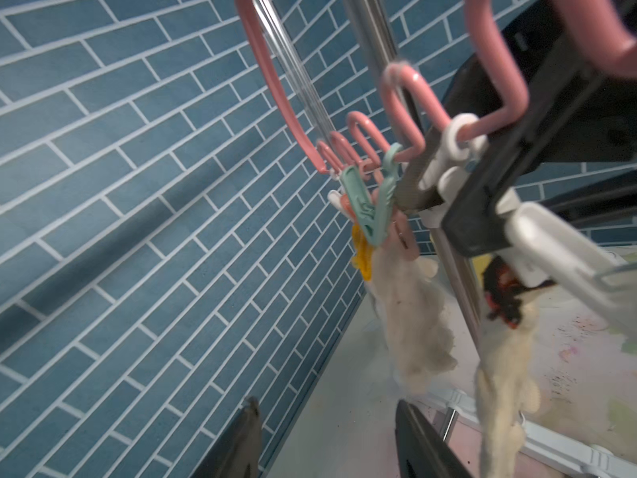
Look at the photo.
Q: Quick one: depth of the point at (79, 295)?
A: 36.9 cm
Q: Quick one: depth of the point at (340, 404)?
A: 53.7 cm
Q: Quick one: depth of the point at (118, 230)?
A: 41.6 cm
Q: Quick one: depth of the point at (460, 52)?
A: 48.2 cm
Q: Quick one: depth of the point at (15, 27)?
A: 37.5 cm
Q: Quick one: depth of the point at (129, 134)?
A: 44.6 cm
